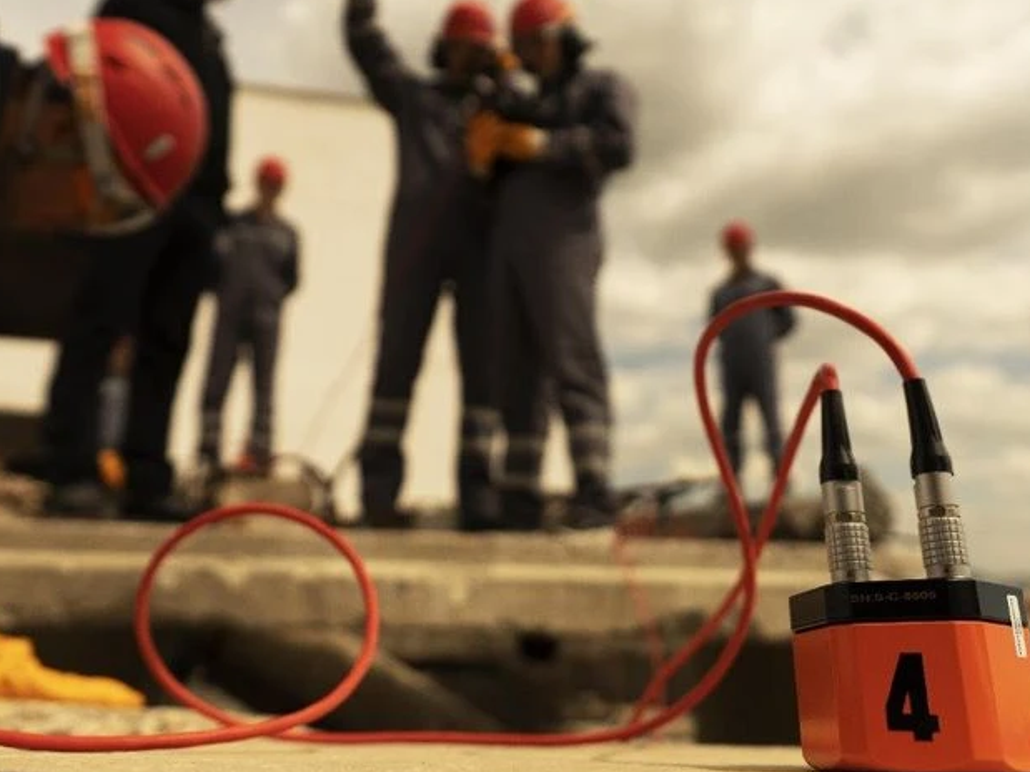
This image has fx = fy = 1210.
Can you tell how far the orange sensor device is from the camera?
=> approximately 42.7 cm
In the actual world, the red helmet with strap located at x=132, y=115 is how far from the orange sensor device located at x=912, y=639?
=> approximately 80.6 cm
